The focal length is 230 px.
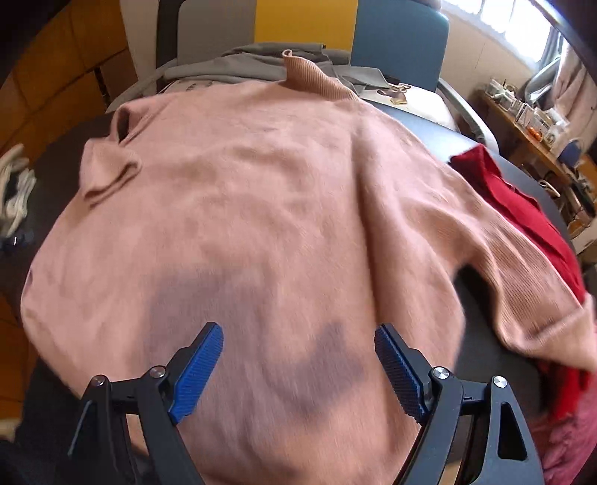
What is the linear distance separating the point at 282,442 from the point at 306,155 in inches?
10.29

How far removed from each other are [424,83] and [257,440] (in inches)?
43.48

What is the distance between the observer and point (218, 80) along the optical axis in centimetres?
55.1

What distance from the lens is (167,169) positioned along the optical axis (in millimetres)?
226

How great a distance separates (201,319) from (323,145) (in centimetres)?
22.2

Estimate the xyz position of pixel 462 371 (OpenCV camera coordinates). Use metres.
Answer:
(0.152, 0.101, 0.151)

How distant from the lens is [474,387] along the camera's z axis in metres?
0.059

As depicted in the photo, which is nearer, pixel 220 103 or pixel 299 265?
pixel 299 265

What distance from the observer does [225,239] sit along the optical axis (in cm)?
18.7

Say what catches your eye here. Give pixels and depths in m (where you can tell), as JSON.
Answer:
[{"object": "chair", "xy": [396, 49]}, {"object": "pink sweater", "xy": [261, 209], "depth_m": 0.203}, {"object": "red garment", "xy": [522, 202]}]

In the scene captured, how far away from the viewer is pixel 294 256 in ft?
0.610

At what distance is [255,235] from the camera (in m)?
0.191

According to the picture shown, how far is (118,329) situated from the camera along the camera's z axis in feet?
0.471

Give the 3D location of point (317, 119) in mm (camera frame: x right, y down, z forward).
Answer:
(29, -195, 273)

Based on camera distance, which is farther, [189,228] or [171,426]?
[189,228]

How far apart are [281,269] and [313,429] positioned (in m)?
0.121

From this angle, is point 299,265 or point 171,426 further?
point 299,265

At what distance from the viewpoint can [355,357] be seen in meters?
0.148
